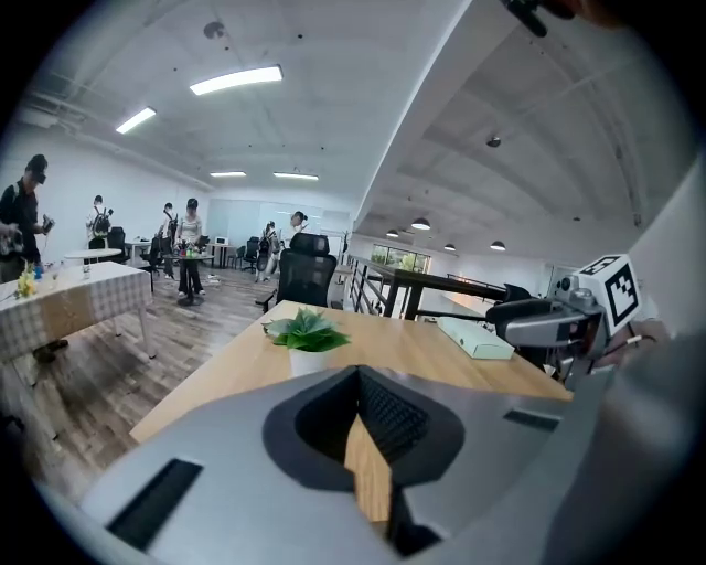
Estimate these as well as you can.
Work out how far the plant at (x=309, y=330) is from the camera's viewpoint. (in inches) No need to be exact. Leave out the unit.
13
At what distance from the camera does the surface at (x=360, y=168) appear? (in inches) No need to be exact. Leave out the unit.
169
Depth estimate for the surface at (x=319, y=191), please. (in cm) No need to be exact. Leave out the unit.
506
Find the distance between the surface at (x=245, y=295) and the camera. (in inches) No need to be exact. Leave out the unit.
113
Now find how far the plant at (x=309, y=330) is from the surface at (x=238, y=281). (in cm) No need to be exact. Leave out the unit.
426
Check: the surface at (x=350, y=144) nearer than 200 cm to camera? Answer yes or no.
no
